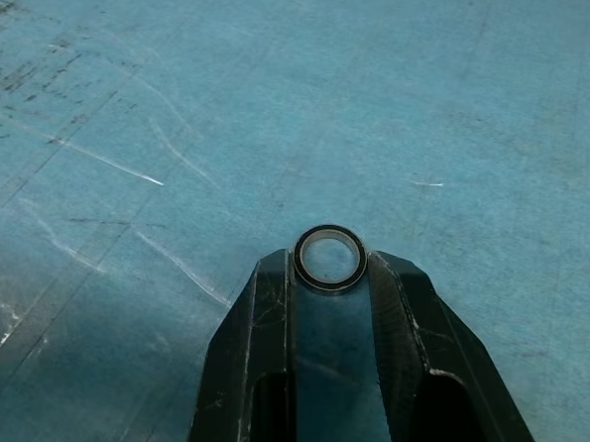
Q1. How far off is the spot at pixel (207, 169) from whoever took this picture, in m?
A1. roughly 0.126 metres

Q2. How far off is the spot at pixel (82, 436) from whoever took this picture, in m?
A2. roughly 0.084 metres

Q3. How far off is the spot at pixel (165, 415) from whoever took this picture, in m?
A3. roughly 0.087 metres

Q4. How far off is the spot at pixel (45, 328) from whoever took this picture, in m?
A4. roughly 0.096 metres

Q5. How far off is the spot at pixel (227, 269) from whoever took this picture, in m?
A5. roughly 0.107 metres

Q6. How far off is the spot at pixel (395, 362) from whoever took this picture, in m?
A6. roughly 0.074 metres

